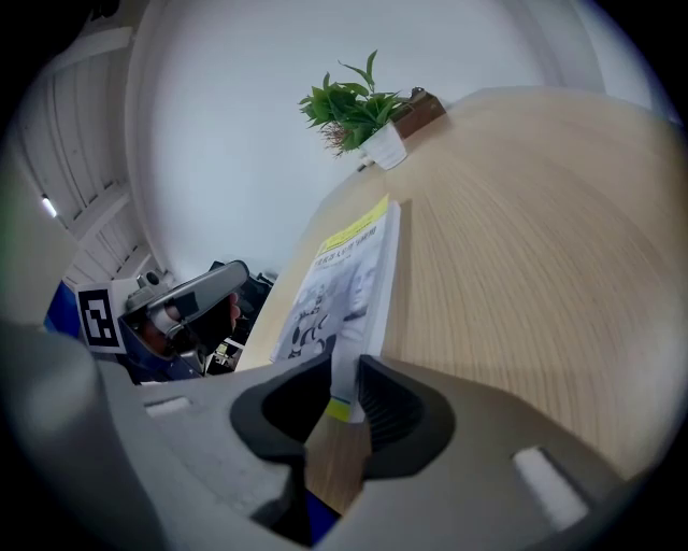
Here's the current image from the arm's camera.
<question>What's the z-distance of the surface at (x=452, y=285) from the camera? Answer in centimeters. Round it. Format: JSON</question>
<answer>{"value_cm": 11}</answer>
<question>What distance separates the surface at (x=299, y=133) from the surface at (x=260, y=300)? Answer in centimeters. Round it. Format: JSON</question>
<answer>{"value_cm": 177}</answer>
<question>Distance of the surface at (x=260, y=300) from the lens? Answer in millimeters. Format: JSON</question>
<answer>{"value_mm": 1843}</answer>
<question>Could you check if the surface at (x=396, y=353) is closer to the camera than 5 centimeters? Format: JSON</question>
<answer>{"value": false}</answer>
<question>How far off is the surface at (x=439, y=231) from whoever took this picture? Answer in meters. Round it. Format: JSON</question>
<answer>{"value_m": 0.15}</answer>
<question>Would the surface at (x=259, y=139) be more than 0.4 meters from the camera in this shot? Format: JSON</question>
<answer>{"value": true}</answer>
